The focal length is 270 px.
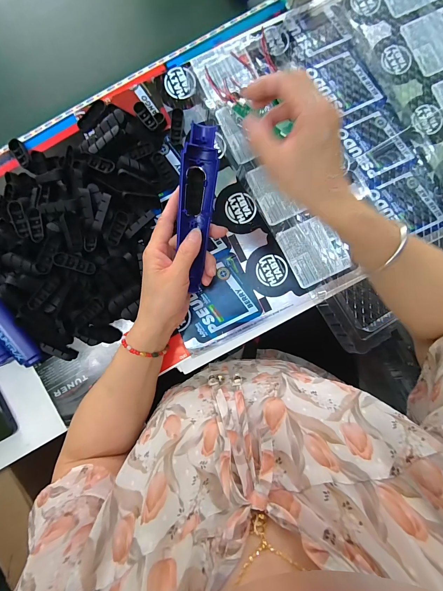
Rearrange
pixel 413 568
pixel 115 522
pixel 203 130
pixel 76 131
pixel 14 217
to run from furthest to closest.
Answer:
pixel 76 131 > pixel 14 217 > pixel 203 130 > pixel 115 522 > pixel 413 568

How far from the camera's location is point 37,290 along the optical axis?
0.340 meters

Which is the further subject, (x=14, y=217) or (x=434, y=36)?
(x=434, y=36)

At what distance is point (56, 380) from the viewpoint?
0.375m

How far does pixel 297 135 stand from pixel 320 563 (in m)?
0.291

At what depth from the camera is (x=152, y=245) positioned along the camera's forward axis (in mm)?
293

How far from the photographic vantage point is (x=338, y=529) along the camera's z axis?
167 millimetres

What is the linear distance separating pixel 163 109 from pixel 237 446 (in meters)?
0.423

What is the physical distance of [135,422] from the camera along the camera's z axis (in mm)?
336

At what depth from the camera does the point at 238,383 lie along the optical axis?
294 millimetres

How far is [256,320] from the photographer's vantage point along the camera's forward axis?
1.216ft

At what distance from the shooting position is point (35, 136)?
37.1 centimetres

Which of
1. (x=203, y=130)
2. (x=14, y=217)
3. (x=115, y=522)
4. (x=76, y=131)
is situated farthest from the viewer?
(x=76, y=131)

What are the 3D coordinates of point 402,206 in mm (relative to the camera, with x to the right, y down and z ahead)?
(252, -123, 379)

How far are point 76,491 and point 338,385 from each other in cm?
27.5

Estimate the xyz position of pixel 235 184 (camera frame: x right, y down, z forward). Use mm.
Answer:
(19, -154, 379)

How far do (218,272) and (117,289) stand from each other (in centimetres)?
13.4

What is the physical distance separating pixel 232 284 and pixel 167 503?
0.247 m

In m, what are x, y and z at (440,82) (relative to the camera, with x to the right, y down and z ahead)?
(0.312, -0.304, 0.391)

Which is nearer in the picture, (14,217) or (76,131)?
(14,217)

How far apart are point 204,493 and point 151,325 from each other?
0.515 feet

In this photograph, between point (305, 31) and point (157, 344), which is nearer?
point (157, 344)

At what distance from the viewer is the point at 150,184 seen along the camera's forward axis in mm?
364
